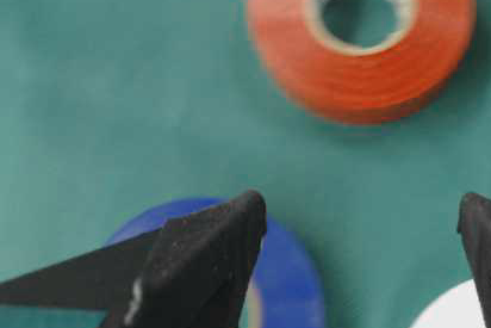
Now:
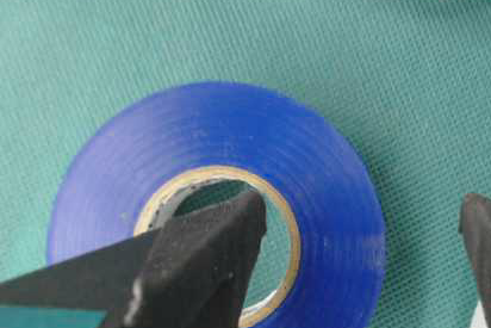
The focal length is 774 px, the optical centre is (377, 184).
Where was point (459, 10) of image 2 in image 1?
[369, 140]
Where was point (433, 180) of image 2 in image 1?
[358, 263]
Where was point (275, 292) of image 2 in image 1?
out of view
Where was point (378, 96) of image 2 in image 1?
[314, 204]
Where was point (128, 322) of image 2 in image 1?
on the gripper
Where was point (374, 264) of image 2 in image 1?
[316, 321]
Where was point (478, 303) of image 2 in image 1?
out of view
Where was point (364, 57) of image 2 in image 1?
[302, 177]
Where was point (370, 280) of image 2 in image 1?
out of view
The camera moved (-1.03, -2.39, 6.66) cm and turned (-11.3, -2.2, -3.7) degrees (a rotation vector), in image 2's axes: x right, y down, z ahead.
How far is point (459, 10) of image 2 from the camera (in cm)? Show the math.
Same point in image 1: (369, 140)
Lens distortion: small
With the camera's turn undone = (369, 140) rotated by (11.3, 2.2, 3.7) degrees = (407, -16)
Disparity in x = 407 − 459 = -52 px
Pixels from centre = 407 − 377 = 30 px
Depth = (focal length × move right − pixels from centre × move ahead) / disparity = (774 × (-1.03) − 30 × 6.66) / (-52) = (-797.22 − 199.8) / (-52) = -997.02 / (-52) = 19.2 cm
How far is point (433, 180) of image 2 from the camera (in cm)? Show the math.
Same point in image 1: (358, 263)
Lens distortion: small
With the camera's turn undone = (358, 263) rotated by (11.3, 2.2, 3.7) degrees = (388, 110)
Disparity in y = 110 − 180 = -70 px
Pixels from centre = 110 − 184 = -74 px
Depth = (focal length × move down − pixels from centre × move ahead) / disparity = (774 × (-2.39) − (-74) × 6.66) / (-70) = (-1849.86 − (-492.84)) / (-70) = -1357.02 / (-70) = 19.4 cm
